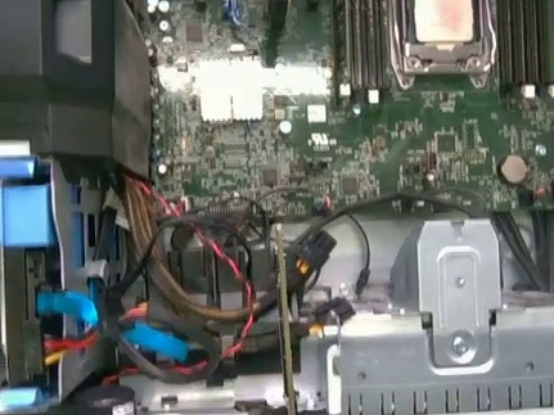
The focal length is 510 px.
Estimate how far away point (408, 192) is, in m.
0.371
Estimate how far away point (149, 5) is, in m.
0.356
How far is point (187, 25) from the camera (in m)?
0.369
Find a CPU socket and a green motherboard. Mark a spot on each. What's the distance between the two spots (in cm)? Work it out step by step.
CPU socket: at (442, 35), depth ≈ 37.1 cm
Green motherboard: at (260, 105), depth ≈ 36.5 cm
Difference across the image ≈ 14.5 cm
Depth difference = 37.1 - 36.5 = 0.6 cm
Total distance = √(difference across the image² + depth difference²) = √(14.5² + 0.6²) = 14.5 cm
